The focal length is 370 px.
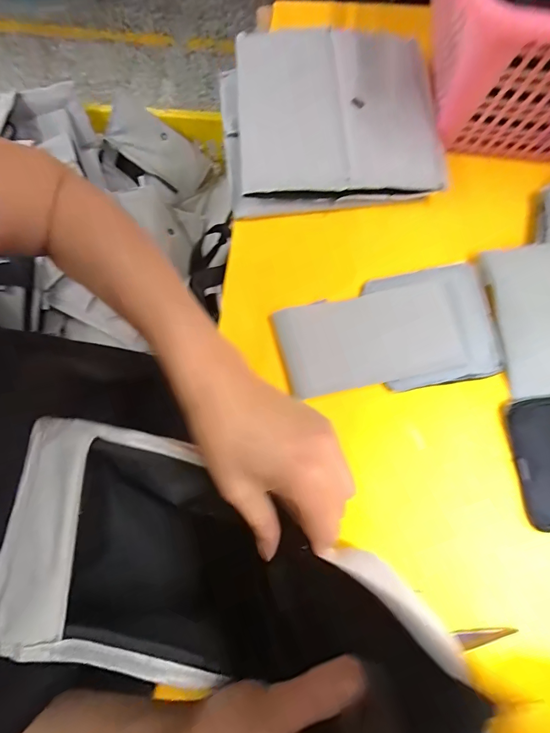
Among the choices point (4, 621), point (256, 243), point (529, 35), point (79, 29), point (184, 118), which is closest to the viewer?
point (4, 621)

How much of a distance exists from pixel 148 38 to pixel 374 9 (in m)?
1.27

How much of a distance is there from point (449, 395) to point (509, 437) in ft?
0.23

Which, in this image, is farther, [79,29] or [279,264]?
[79,29]

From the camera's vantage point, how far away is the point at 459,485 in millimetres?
388

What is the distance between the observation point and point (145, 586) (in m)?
0.31

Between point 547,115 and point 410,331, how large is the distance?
0.26 meters

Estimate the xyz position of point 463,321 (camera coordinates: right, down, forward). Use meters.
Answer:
(0.201, -0.048, 0.394)

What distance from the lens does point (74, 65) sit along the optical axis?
1.31 m

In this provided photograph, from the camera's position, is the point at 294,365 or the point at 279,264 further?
the point at 279,264

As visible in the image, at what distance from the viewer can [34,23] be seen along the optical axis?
1389 mm

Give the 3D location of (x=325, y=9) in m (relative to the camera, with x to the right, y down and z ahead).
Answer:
(0.069, -0.490, 0.508)

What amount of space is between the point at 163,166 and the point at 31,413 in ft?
2.68

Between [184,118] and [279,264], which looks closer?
[279,264]

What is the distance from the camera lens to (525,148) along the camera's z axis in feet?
1.40

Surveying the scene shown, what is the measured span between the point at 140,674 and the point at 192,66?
5.588ft

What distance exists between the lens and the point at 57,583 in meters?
0.20

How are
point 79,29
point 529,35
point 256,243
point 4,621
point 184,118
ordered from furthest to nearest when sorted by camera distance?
point 79,29
point 184,118
point 256,243
point 529,35
point 4,621

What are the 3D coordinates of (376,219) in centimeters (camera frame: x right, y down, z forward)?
(12.3, -17.7, 44.6)

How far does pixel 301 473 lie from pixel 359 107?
0.43 m

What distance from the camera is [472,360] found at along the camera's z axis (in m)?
0.39

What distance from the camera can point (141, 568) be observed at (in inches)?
12.27

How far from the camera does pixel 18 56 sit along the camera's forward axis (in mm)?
1307
